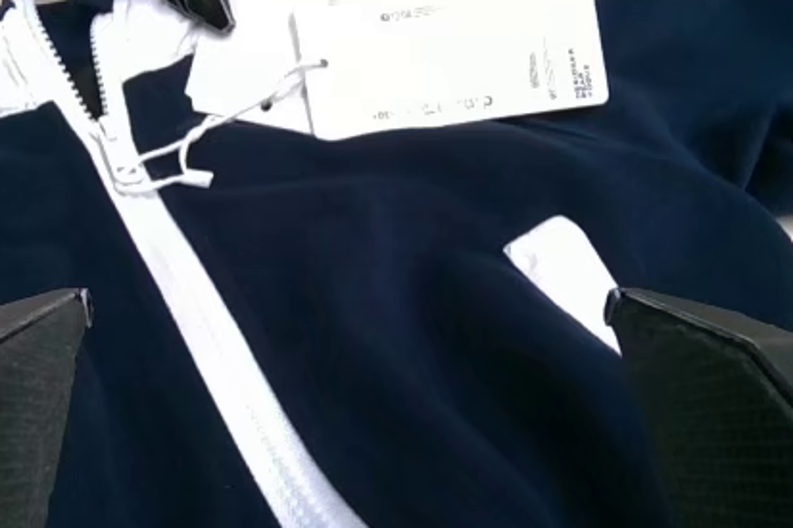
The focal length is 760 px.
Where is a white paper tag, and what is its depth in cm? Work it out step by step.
Location: (456, 50)
Opposite edges: (326, 67), (598, 32)
Apparent size = √((598 − 326)² + (67 − 32)²) = 274 px
Real size ≈ 10.1 cm
Depth = focal length × real size / apparent size = 760 × 10.1 / 274 = 28.0 cm
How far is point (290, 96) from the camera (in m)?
0.275
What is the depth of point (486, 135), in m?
0.259
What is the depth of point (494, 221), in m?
0.229
